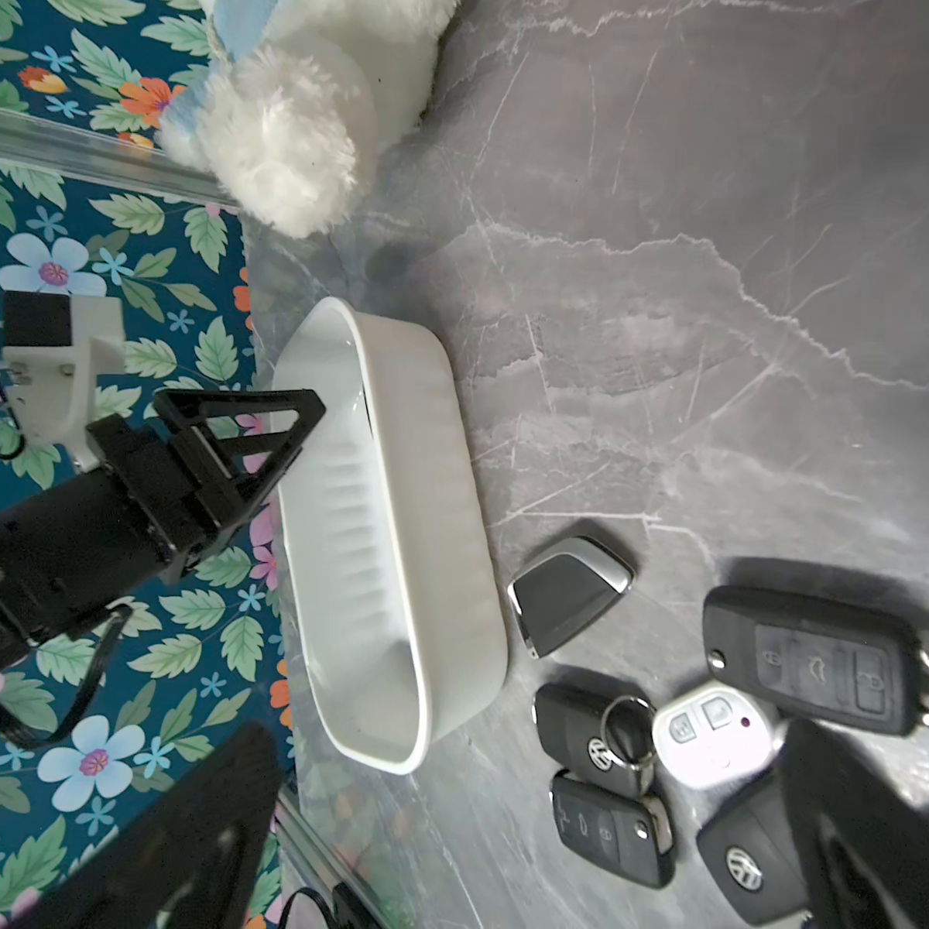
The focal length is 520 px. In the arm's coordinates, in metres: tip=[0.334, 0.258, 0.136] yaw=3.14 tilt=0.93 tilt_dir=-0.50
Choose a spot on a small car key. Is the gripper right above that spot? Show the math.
Small car key: at (838, 663)
Going straight down, the gripper lands at: (779, 608)
Error right in the image: about 0.017 m
Error up in the image: about -0.011 m
Image right, in the arm's axes = (cos(yaw), sin(yaw)) = (cos(3.14), sin(3.14)) = (-1.000, 0.002)
Image up, in the arm's axes = (-sin(yaw), cos(yaw)) = (-0.002, -1.000)
Move = error right * image right + error up * image up = 0.017 * (-1.000, 0.002) + (-0.011) * (-0.002, -1.000) = (-0.017, 0.011) m
New position = tip + move = (0.334, 0.258) + (-0.017, 0.011) = (0.317, 0.269) m
Length of the move = sqrt((-0.017)^2 + 0.011^2) = 0.02025 m
Lined up (within 0.02 m)? 0.02025 >= 0.02, so no
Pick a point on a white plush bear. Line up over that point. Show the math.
White plush bear: at (316, 88)
Going straight down, the gripper lands at: (779, 608)
Error right in the image: about -0.144 m
Error up in the image: about 0.178 m
Image right, in the arm's axes = (cos(yaw), sin(yaw)) = (cos(3.14), sin(3.14)) = (-1.000, 0.002)
Image up, in the arm's axes = (-sin(yaw), cos(yaw)) = (-0.002, -1.000)
Move = error right * image right + error up * image up = -0.144 * (-1.000, 0.002) + 0.178 * (-0.002, -1.000) = (0.144, -0.178) m
New position = tip + move = (0.334, 0.258) + (0.144, -0.178) = (0.478, 0.080) m
Length of the move = sqrt(0.144^2 + (-0.178)^2) = 0.229 m
Already lined up (within 0.02 m)? 0.229 >= 0.02, so no
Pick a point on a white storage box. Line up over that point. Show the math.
White storage box: at (430, 617)
Going straight down, the gripper lands at: (779, 608)
Error right in the image: about -0.141 m
Error up in the image: about -0.032 m
Image right, in the arm's axes = (cos(yaw), sin(yaw)) = (cos(3.14), sin(3.14)) = (-1.000, 0.002)
Image up, in the arm's axes = (-sin(yaw), cos(yaw)) = (-0.002, -1.000)
Move = error right * image right + error up * image up = -0.141 * (-1.000, 0.002) + (-0.032) * (-0.002, -1.000) = (0.141, 0.032) m
New position = tip + move = (0.334, 0.258) + (0.141, 0.032) = (0.475, 0.290) m
Length of the move = sqrt(0.141^2 + 0.032^2) = 0.145 m
Already lined up (within 0.02 m)? 0.145 >= 0.02, so no
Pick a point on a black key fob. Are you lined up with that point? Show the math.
Black key fob: at (615, 830)
Going straight down, the gripper lands at: (779, 608)
Error right in the image: about -0.064 m
Error up in the image: about -0.109 m
Image right, in the arm's axes = (cos(yaw), sin(yaw)) = (cos(3.14), sin(3.14)) = (-1.000, 0.002)
Image up, in the arm's axes = (-sin(yaw), cos(yaw)) = (-0.002, -1.000)
Move = error right * image right + error up * image up = -0.064 * (-1.000, 0.002) + (-0.109) * (-0.002, -1.000) = (0.064, 0.109) m
New position = tip + move = (0.334, 0.258) + (0.064, 0.109) = (0.398, 0.367) m
Length of the move = sqrt(0.064^2 + 0.109^2) = 0.126 m
Lined up (within 0.02 m)? 0.126 >= 0.02, so no
